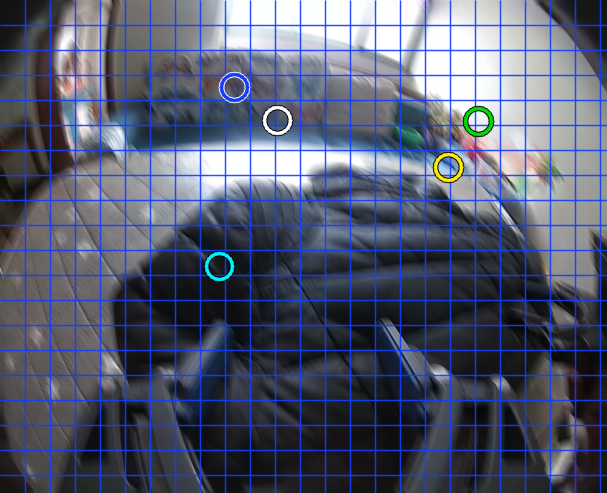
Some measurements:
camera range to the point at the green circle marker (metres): 1.4
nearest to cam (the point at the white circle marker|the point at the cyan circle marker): point at the cyan circle marker
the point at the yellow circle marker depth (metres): 1.7
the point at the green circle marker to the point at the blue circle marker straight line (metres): 2.2
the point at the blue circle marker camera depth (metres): 1.2
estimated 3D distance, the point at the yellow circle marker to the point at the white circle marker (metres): 1.6
